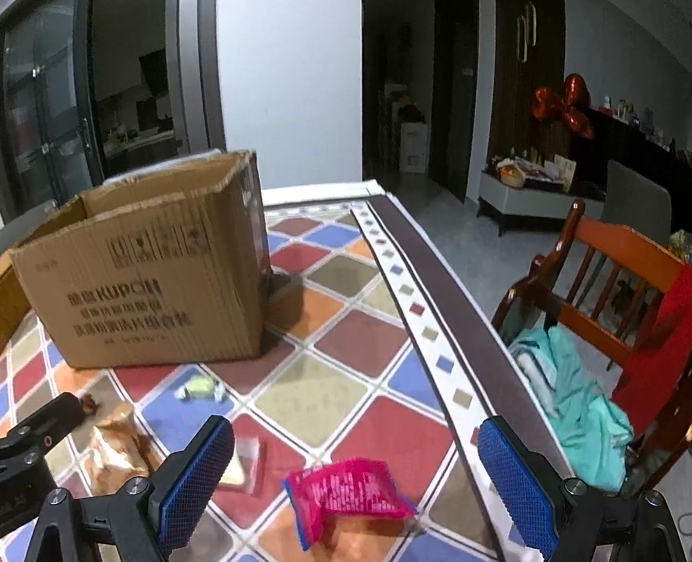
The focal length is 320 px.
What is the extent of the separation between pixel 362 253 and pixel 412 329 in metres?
0.15

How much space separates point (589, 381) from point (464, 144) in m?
2.59

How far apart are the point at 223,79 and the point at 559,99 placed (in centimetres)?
222.1

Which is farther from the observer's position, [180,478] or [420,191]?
[420,191]

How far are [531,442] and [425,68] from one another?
11.982ft

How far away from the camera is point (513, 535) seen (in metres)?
0.13

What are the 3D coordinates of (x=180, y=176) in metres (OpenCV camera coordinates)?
(-0.171, -0.114, 0.296)

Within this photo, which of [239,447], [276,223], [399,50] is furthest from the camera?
[399,50]

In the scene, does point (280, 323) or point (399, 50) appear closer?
point (280, 323)

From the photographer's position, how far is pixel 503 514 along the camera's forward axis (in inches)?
5.58

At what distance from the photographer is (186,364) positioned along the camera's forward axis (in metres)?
0.26

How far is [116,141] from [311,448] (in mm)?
4030

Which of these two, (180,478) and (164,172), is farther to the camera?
(164,172)

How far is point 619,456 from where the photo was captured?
11.93 inches

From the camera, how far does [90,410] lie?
20.4 centimetres

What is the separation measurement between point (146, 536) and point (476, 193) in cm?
271.8

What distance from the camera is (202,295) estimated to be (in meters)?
0.22

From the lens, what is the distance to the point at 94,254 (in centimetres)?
18.3

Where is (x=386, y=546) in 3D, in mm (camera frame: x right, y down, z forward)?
(22, 147, 135)

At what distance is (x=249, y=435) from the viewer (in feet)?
0.66

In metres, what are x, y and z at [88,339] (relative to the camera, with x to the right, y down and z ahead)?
(-0.238, 0.043, 0.225)

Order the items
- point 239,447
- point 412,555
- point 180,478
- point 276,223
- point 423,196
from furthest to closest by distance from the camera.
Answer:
point 423,196
point 276,223
point 239,447
point 412,555
point 180,478

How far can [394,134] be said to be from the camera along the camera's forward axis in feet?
10.71
